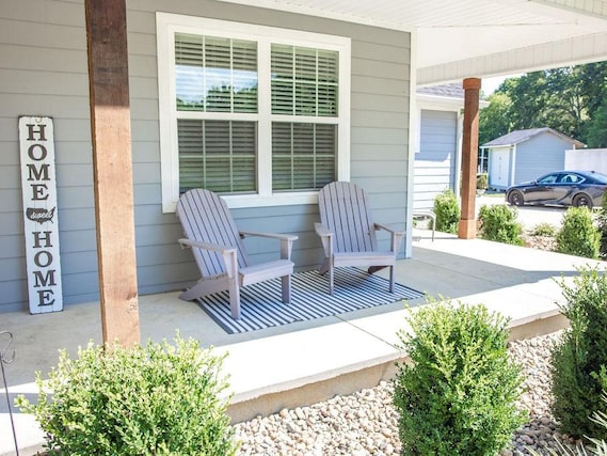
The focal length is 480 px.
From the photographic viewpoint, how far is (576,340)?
2.34 m

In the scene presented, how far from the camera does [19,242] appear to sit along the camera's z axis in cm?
372

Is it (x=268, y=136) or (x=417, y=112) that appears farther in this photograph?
(x=417, y=112)

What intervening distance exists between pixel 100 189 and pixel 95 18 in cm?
72

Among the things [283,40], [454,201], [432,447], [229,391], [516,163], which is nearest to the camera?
[432,447]

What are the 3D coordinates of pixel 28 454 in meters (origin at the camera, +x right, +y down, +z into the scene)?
(-1.16, 0.95, 2.03)

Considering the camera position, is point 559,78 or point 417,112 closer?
point 417,112

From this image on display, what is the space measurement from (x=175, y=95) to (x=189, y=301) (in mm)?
1779

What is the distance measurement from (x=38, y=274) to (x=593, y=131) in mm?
31774

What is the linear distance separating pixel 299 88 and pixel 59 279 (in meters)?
2.81

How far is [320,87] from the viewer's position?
196 inches

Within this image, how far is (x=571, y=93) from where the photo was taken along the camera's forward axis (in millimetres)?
33991

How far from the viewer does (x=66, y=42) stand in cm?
373

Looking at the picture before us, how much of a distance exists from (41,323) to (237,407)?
6.19 feet

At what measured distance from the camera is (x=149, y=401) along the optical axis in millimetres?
1460

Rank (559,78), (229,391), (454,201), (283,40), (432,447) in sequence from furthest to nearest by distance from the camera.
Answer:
(559,78) → (454,201) → (283,40) → (229,391) → (432,447)

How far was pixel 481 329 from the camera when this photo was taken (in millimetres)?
2016

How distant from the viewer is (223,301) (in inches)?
160

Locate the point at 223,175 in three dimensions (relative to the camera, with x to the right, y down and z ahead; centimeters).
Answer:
(-76, -49, 457)

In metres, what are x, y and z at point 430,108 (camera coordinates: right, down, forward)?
(2.65, -2.49, 10.11)

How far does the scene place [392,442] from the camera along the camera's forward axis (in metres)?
2.41

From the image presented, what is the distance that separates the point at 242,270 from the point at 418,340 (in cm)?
191

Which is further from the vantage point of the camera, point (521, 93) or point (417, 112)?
point (521, 93)
